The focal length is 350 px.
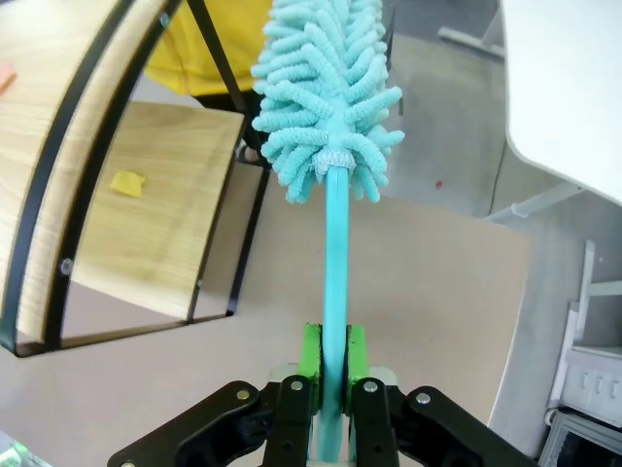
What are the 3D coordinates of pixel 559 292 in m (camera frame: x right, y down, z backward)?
(1.003, 0.190, -1.133)

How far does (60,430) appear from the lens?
48.7cm

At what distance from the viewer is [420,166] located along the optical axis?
1.214 metres

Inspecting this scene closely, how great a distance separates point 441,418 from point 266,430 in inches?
2.05

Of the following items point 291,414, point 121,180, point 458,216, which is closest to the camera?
point 291,414

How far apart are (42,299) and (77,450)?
573mm

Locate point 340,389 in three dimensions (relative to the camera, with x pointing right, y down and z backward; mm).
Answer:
(14, 55, -126)

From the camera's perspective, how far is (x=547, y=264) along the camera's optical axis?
1.156m

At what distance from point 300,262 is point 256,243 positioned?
0.066m

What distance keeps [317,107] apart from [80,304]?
551mm

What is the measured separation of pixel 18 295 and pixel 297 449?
144 millimetres

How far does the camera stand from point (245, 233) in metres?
0.476

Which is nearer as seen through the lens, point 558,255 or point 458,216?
point 458,216

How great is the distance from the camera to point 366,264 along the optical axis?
0.444 m

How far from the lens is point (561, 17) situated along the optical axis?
0.440 m

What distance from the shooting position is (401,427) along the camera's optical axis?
0.095 metres

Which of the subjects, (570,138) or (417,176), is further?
(417,176)

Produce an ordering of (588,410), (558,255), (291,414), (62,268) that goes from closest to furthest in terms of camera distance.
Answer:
(291,414)
(62,268)
(588,410)
(558,255)

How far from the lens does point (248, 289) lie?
464mm

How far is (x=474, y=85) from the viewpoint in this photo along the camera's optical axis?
122.2 cm

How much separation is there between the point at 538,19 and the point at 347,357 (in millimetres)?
685

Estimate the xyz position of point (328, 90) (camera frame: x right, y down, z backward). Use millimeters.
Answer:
(10, -64, -140)
